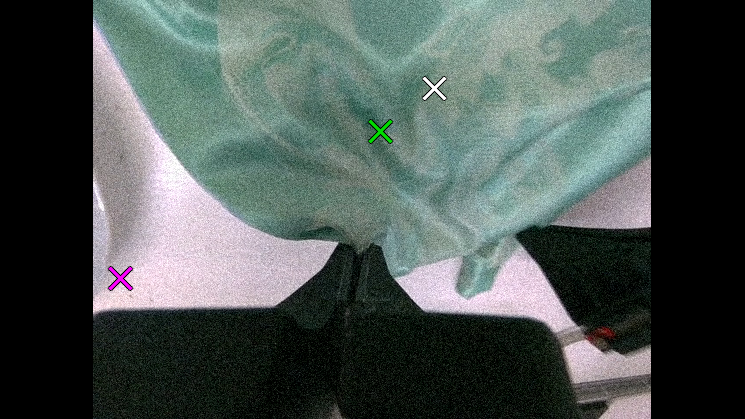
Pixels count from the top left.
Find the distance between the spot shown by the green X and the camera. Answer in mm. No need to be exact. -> 196
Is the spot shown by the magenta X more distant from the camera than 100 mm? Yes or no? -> Yes
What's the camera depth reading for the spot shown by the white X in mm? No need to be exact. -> 200
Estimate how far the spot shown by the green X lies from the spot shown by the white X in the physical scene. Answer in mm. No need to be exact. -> 41
